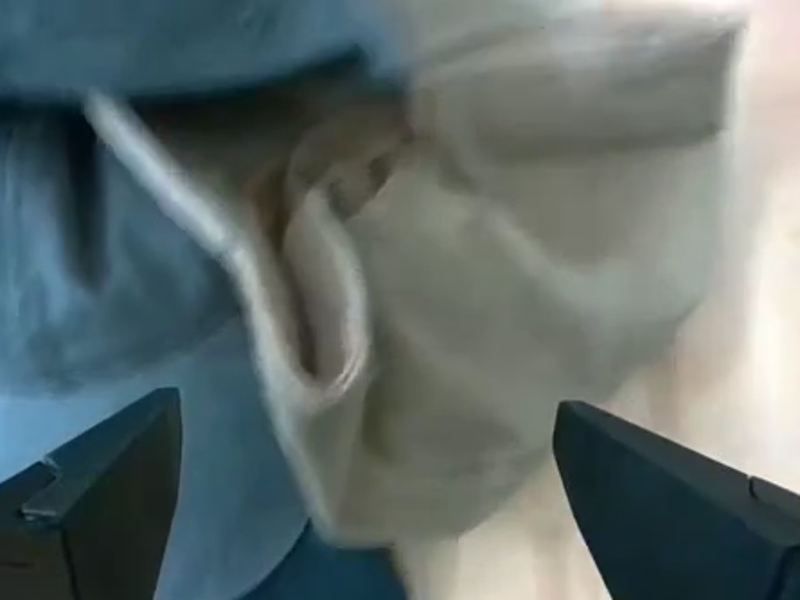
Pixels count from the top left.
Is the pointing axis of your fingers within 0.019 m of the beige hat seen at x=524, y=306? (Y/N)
N.

